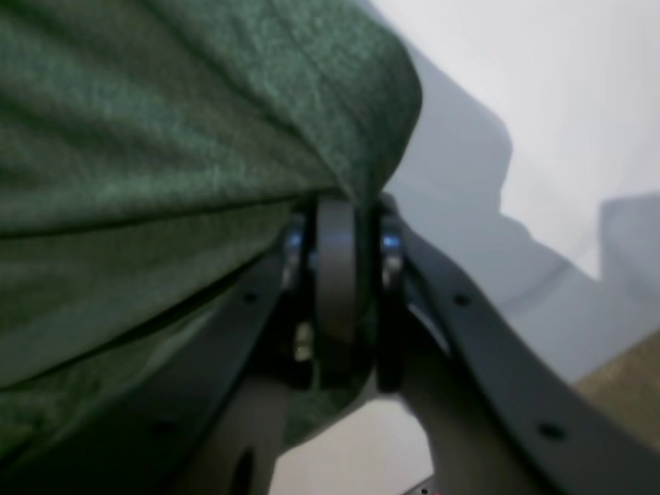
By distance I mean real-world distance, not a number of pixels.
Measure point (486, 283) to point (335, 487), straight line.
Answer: About 11.2 cm.
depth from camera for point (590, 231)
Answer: About 15.6 cm.
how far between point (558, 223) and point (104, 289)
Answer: About 16.7 cm.
